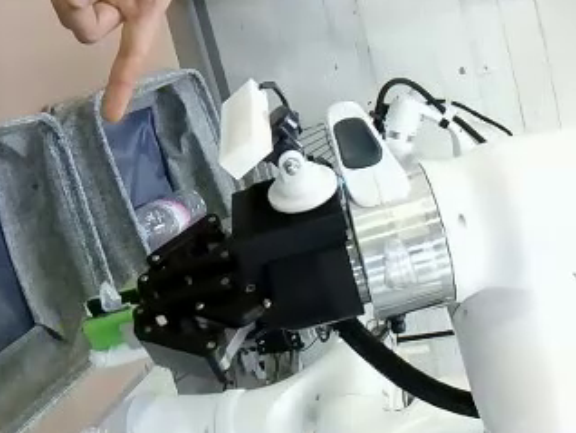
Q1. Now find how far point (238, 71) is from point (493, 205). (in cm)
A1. ~343.3 centimeters

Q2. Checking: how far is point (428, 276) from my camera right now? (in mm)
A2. ~363 millimeters

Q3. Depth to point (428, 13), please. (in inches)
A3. ~130.6 inches

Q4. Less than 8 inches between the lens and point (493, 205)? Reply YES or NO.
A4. NO

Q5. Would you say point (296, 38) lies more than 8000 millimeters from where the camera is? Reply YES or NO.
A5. NO

